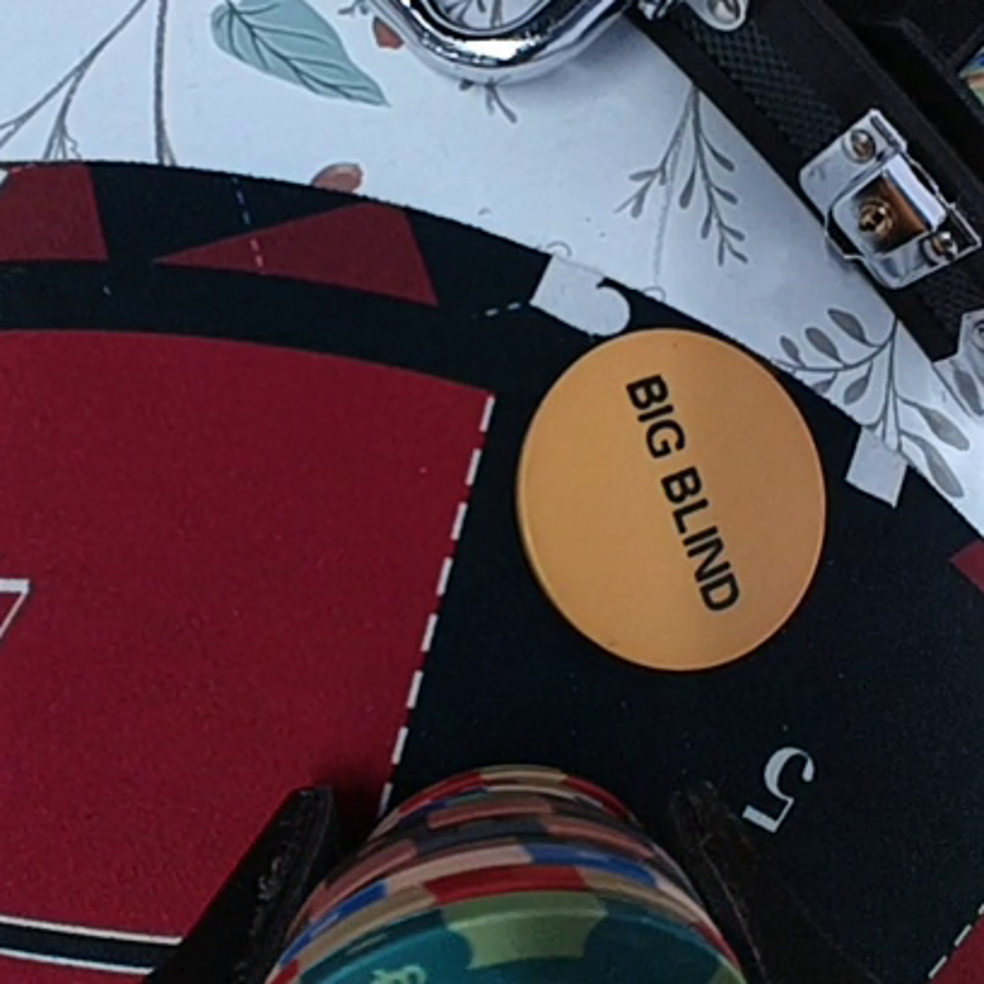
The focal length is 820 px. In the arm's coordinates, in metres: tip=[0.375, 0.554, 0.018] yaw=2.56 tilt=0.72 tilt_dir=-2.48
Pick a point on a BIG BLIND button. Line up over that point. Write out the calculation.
BIG BLIND button: at (671, 498)
Going straight down, the gripper lands at: (488, 812)
Error right in the picture ≈ 0.026 m
Error up in the picture ≈ 0.042 m
Picture right, in the arm's axes = (cos(yaw), sin(yaw)) = (cos(2.56), sin(2.56)) = (-0.836, 0.549)
Picture up, in the arm's axes = (-sin(yaw), cos(yaw)) = (-0.549, -0.836)
Move = error right · picture right + error up · picture up = 0.026 · (-0.836, 0.549) + 0.042 · (-0.549, -0.836) = (-0.045, -0.021) m
Target = tip + move = (0.375, 0.554) + (-0.045, -0.021) = (0.330, 0.533) m
Distance to move = √((-0.045)² + (-0.021)²) = 0.050 m
Already lined up (within 0.02 m)? 0.050 ≥ 0.02, so no
